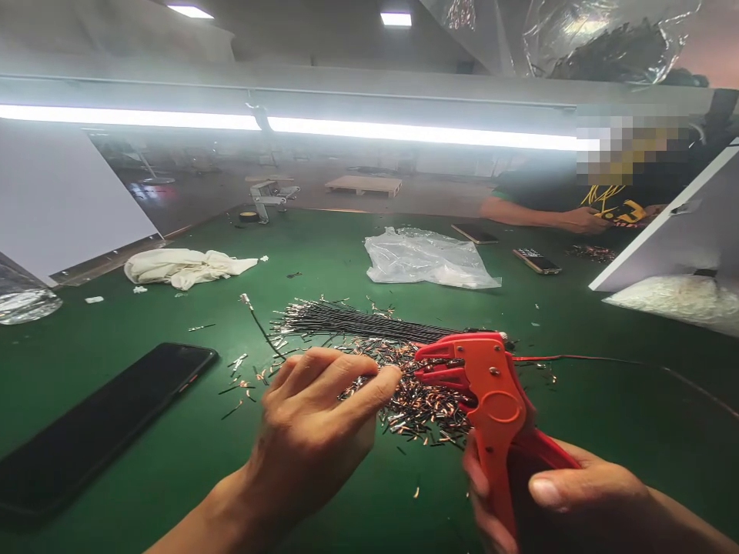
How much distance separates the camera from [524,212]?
0.742 metres

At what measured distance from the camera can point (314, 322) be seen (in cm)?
37.4

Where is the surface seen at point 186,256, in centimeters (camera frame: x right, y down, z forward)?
(-32.0, -4.8, 46.7)

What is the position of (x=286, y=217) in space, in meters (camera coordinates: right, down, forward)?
(-0.258, -0.254, 0.805)

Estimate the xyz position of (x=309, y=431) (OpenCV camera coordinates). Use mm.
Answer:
(-29, 102, 126)

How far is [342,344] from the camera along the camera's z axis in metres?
0.343

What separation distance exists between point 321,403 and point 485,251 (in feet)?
1.929

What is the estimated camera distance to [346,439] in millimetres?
127

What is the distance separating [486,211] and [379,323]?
0.731 m

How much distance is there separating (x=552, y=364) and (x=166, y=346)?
49.4 centimetres

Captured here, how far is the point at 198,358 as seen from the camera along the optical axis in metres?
0.315

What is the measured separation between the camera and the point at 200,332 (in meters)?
0.372

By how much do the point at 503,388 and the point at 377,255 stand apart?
39.1 cm

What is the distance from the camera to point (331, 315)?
15.00 inches

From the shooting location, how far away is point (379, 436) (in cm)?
23.9

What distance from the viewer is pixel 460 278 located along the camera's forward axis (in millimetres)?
446

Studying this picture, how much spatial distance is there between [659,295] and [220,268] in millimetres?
765

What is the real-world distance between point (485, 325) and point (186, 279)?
0.517 metres
